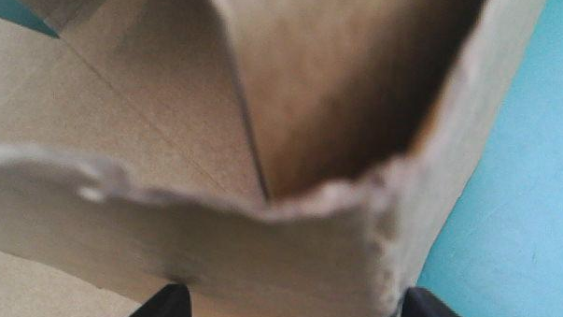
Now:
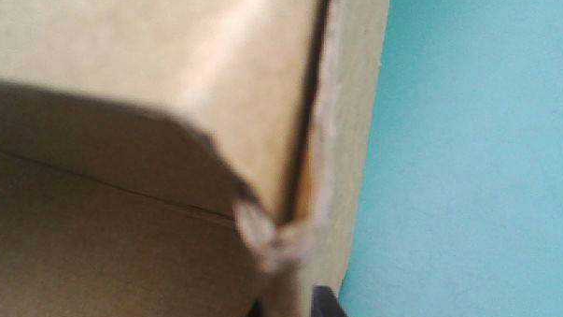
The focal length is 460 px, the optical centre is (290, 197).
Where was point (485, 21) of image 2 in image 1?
out of view
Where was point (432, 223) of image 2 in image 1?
[539, 84]
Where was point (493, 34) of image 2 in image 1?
out of view
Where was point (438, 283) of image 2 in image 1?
[529, 150]
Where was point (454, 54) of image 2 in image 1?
out of view
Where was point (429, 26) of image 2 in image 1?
out of view
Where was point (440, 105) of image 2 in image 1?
out of view
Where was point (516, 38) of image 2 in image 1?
out of view
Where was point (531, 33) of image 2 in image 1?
out of view
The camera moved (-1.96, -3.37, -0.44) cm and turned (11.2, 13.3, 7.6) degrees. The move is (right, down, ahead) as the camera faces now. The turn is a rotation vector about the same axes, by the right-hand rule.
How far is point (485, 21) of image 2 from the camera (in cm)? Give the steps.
Match in image 1: out of view, so can't triangulate
Estimated depth ≈ 29.7 cm
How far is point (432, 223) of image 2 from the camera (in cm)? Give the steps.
Match in image 1: (539, 84)
Lens distortion: small
Without the rotation = (539, 84) rotated by (-11.2, -13.3, -7.6) degrees = (400, 160)
Disparity in y = 160 - 223 = -63 px
Pixels from centre = 160 - 197 = -37 px
Depth = (focal length · move down - pixels from centre · move ahead) / disparity = (460 · (-3.37) - (-37) · (-0.44)) / (-63) = (-1550.2 - 16.28) / (-63) = -1566.48 / (-63) = 24.9 cm
